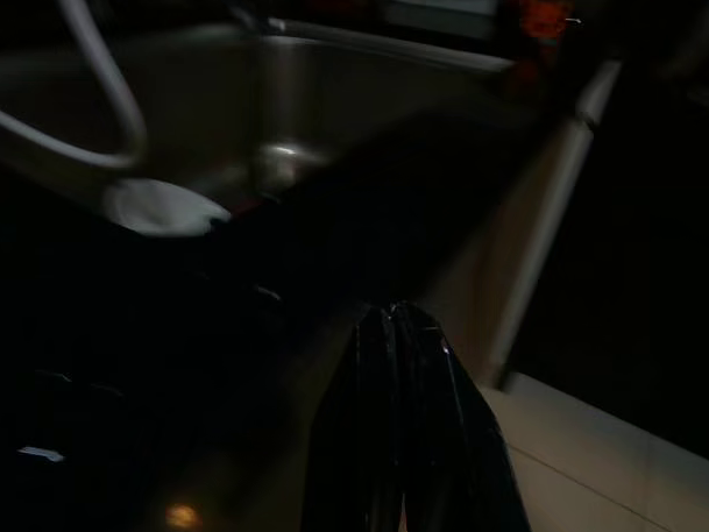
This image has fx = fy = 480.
(1) How far into the scene is pixel (148, 198), counting from the camera? Report lengths in cm.
Solution: 49.0 cm
(2) Let me know the depth of pixel (396, 59). Report lengths in cm.
Solution: 61.5 cm
(3) i need the depth for pixel (162, 189)
Report lengths in cm.
Solution: 49.9 cm
